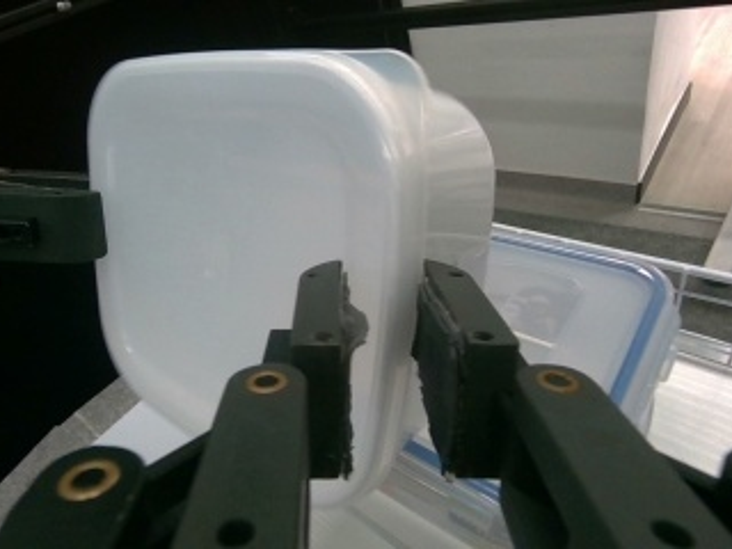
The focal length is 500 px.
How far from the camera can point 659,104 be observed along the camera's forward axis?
1.62 metres

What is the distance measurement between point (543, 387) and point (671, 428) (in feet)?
0.64

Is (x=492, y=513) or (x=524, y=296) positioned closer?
(x=492, y=513)

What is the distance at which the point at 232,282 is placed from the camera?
6.00 inches

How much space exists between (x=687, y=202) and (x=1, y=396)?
1.93m

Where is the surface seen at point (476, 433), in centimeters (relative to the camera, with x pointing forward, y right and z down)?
(7.7, 1.7, 2.4)

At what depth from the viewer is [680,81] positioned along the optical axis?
6.044 ft

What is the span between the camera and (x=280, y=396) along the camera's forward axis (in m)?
0.07

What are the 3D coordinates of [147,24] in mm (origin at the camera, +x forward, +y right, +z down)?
(1094, -496, -569)

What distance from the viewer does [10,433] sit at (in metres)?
1.03

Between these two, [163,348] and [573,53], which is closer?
[163,348]

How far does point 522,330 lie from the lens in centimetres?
19.4

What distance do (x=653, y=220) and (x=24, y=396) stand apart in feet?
5.79

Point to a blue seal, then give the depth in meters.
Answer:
(586, 309), 0.196 meters

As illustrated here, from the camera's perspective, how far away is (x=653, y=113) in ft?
5.12

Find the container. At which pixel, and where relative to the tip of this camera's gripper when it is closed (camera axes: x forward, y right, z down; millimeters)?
(243, 207), offset (24, -36, -25)

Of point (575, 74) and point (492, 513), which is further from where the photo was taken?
point (575, 74)

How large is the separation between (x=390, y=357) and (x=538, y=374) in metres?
0.04

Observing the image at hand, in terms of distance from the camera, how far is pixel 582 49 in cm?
144.0
